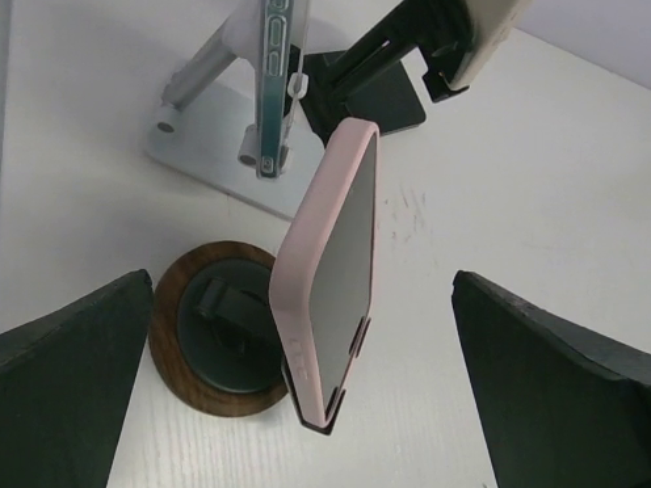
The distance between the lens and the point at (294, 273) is 6 in.
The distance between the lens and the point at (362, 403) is 13 in.
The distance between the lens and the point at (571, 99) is 24 in.
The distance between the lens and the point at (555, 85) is 23 in.
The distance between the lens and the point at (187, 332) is 10 in.
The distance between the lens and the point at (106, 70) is 11 in.
